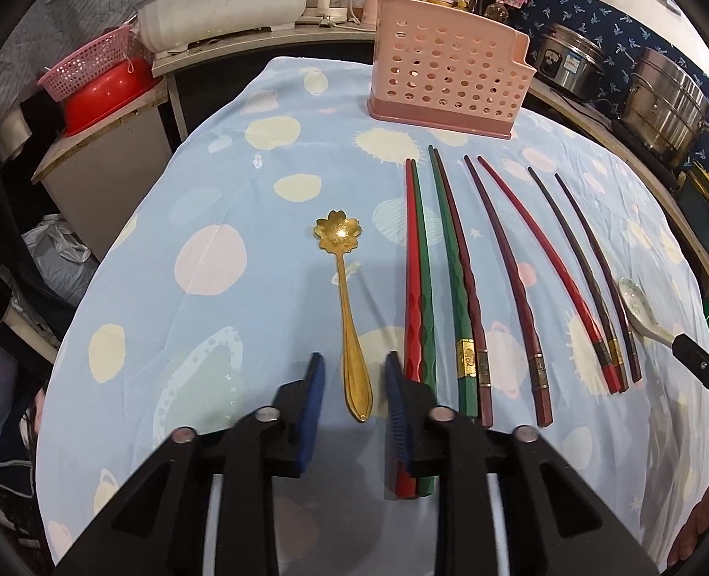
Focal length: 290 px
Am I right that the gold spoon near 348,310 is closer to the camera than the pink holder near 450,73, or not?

yes

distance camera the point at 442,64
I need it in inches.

About 8.3 in.

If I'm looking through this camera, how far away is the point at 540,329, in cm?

14.5 cm or so.

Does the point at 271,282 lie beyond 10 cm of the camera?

yes

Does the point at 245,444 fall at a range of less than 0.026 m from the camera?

no

